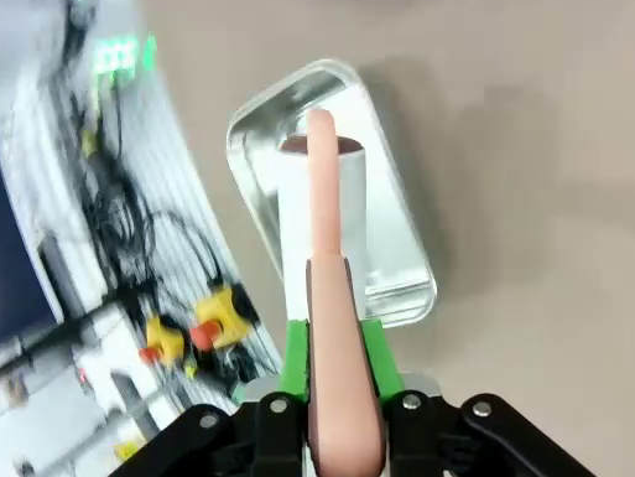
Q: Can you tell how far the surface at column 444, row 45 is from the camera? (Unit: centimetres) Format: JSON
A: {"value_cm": 27.6}
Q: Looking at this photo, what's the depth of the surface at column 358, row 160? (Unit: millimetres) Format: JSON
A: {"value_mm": 198}
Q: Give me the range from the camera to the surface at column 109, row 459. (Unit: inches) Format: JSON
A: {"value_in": 48.4}
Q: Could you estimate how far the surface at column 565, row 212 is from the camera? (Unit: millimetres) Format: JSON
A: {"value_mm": 266}
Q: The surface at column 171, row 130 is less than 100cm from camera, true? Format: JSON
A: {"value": true}
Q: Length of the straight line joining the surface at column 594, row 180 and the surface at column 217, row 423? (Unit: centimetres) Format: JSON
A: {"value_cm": 26.2}
